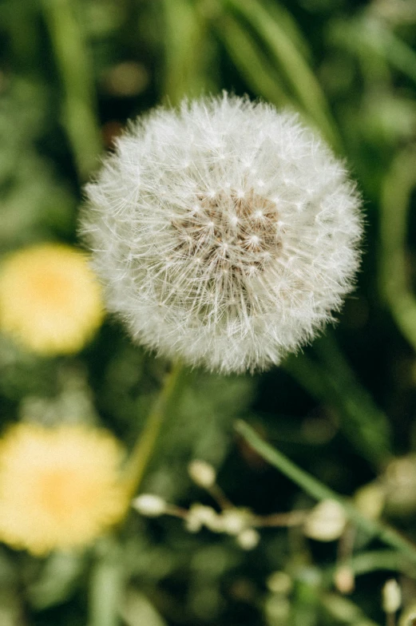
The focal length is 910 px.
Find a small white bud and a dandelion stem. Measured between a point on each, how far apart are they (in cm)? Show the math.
Small white bud: pixel (326, 521), depth: about 15.8 cm
Dandelion stem: pixel (150, 431), depth: about 16.2 cm
Gap in the image plane: about 3.4 cm
Depth gap = 16.2 - 15.8 = 0.4 cm
Total distance = sqrt(gap in the image plane^2 + depth gap^2) = sqrt(3.4^2 + 0.4^2) = 3.4 cm
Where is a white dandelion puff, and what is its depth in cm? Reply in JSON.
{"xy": [223, 233], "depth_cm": 13.8}
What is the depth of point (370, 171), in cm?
22.2
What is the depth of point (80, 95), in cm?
23.2
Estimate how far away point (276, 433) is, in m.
0.21
